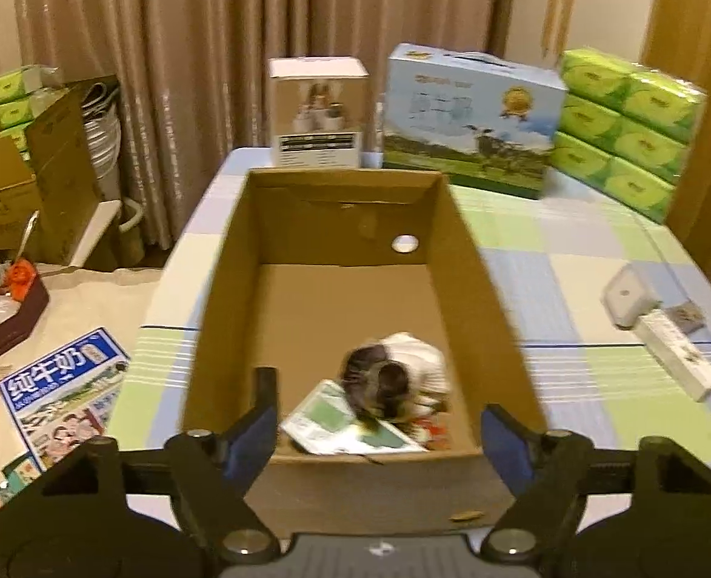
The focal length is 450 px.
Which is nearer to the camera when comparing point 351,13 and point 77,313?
point 77,313

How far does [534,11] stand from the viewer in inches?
42.14

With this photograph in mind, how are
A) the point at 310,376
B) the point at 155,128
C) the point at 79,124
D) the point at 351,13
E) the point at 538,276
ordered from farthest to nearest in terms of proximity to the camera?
1. the point at 155,128
2. the point at 351,13
3. the point at 79,124
4. the point at 538,276
5. the point at 310,376

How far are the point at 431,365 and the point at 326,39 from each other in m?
1.344

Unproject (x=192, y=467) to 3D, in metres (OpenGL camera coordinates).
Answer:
(-0.033, -0.035, -0.082)

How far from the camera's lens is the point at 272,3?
4.048ft

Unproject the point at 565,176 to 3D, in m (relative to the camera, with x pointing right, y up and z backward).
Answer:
(0.402, 0.220, -0.789)

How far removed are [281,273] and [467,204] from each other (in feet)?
1.048

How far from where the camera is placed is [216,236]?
586 millimetres

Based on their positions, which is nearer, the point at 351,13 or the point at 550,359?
the point at 550,359

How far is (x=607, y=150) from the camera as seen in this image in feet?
2.298

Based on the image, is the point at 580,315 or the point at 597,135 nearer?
the point at 580,315

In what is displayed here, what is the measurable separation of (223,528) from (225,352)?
0.999 feet

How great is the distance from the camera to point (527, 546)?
0.055 m

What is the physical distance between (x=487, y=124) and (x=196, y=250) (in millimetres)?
464

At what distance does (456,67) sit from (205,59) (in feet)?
3.848

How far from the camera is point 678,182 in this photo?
62.1cm

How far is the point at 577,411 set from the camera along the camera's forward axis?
0.396 metres

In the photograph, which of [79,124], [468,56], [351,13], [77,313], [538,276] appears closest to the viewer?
[538,276]

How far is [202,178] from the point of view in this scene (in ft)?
5.566

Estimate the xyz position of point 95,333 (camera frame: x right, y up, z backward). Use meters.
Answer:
(-0.448, -0.073, -0.684)

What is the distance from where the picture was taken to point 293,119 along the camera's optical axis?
2.001ft

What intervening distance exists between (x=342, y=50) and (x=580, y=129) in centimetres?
95.1
